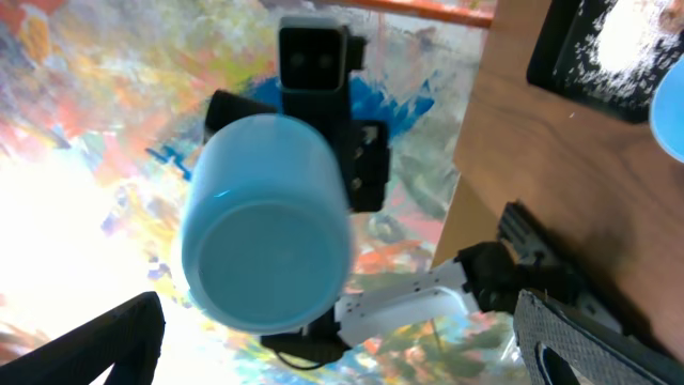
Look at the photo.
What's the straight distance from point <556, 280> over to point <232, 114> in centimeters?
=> 46.4
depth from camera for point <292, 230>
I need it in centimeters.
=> 10.5
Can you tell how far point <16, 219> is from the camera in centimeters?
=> 106.0
